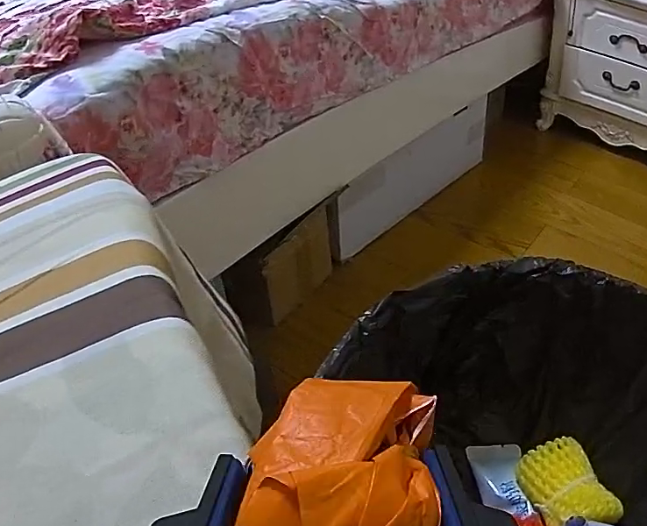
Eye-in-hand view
### Let me know the depth of the spot at pixel column 405, row 348. I need it in mm. Return JSON.
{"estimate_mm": 299}

### Tell me the distance between the spot at pixel column 507, row 279 and the spot at pixel column 405, row 348. I need it in mm. Return JSON.
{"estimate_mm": 75}

### The spot at pixel column 99, row 162 is how far from the camera in mm? Return JSON.
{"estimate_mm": 319}

